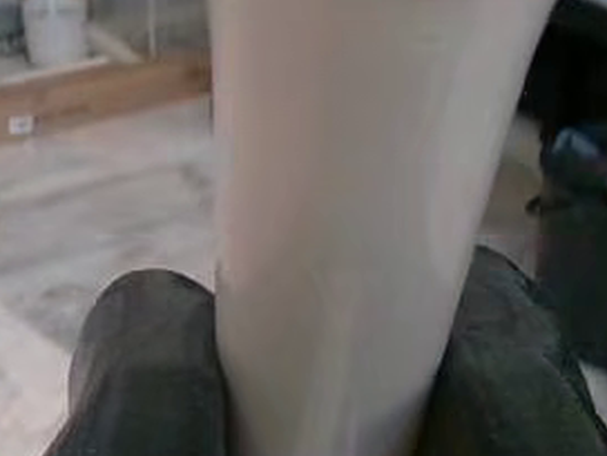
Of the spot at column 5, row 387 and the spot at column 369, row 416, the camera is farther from the spot at column 5, row 387.
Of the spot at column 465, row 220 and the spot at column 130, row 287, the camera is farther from the spot at column 130, row 287.
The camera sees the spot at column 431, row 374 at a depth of 8.0cm.
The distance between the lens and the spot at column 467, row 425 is 7.5cm.
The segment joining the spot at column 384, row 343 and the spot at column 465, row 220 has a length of 1.2cm.
